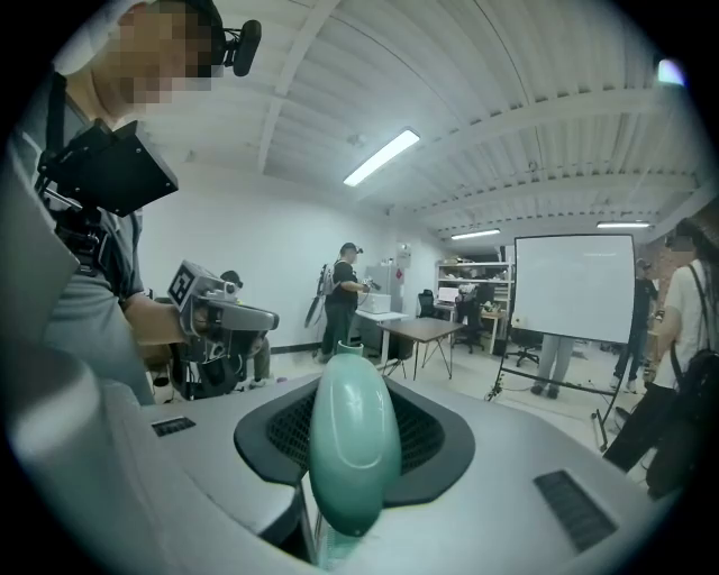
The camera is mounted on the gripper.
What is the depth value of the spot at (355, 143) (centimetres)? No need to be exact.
~179 centimetres.
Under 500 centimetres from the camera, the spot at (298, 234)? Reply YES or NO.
YES.
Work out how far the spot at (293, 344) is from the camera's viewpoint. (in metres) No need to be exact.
~3.22 metres.
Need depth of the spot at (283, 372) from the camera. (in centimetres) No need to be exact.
~245 centimetres.
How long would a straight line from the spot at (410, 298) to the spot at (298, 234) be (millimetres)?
~3507 millimetres.
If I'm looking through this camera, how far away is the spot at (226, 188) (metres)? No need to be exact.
~2.42 metres.
